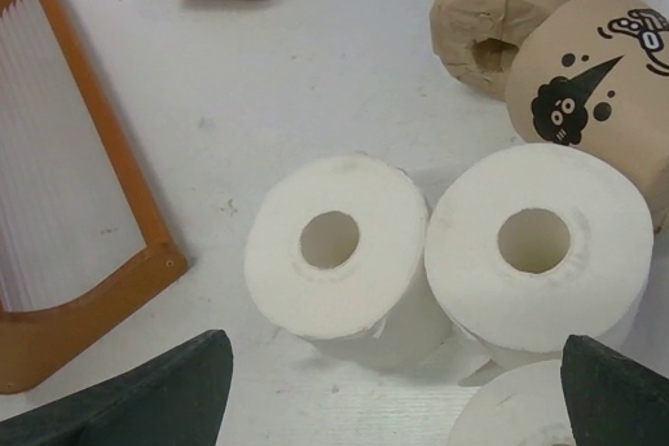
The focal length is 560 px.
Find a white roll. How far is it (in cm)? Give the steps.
Pixel: (541, 232)
Edges: (429, 273), (651, 230)
Span in the image = √((651 - 429)² + (273 - 230)²) = 226 px
Actual span ≈ 10.8 cm
Depth = focal length · actual span / span in the image = 560 · 10.8 / 226 = 26.8 cm
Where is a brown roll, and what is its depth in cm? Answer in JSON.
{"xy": [496, 1], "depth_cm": 33.4}
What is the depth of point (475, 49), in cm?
38.2
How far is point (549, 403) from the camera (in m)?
0.249
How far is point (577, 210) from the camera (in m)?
0.275
